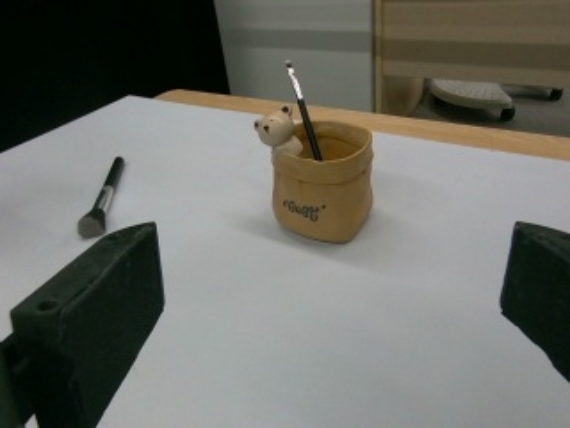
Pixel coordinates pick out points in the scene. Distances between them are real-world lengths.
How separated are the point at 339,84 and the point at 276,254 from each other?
55.78 inches

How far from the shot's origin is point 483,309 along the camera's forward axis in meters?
0.243

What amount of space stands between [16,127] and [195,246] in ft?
3.732

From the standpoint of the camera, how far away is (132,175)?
0.456 m

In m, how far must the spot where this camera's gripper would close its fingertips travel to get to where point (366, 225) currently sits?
0.221

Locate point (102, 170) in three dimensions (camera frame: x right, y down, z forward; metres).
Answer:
(-0.222, -0.053, 0.478)

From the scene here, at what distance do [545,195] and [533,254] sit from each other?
29.5 cm

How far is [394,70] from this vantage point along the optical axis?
147.0 cm

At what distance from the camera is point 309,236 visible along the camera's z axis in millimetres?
312

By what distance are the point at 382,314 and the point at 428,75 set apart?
1382 millimetres

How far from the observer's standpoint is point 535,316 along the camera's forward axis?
0.084m

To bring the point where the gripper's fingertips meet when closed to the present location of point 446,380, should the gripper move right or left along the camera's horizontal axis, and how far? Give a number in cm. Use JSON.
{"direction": "right", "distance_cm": 7.7}

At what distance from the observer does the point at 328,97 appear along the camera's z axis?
1.652 metres

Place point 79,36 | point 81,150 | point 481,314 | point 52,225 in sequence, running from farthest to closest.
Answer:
point 79,36 > point 81,150 > point 52,225 > point 481,314

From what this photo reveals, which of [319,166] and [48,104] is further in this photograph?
[48,104]

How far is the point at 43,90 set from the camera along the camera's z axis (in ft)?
3.966

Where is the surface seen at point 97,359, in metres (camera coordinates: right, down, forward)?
(-0.033, 0.025, 0.068)

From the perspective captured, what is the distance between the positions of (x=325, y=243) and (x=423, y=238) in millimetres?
78

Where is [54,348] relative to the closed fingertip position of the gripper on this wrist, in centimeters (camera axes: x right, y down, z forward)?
(-4.8, 1.4, -5.2)

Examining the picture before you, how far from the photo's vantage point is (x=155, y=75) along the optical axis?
1539mm

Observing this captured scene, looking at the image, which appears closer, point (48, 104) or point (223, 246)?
point (223, 246)

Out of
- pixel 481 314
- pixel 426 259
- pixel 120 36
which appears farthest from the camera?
pixel 120 36

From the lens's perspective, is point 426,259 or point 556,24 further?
point 556,24

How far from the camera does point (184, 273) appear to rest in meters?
0.308

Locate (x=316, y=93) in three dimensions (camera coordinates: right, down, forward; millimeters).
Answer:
(137, -521, 1673)

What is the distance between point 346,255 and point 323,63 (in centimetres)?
143.5

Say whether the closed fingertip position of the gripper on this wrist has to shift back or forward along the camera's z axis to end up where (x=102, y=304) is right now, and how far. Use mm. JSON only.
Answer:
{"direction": "back", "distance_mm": 42}
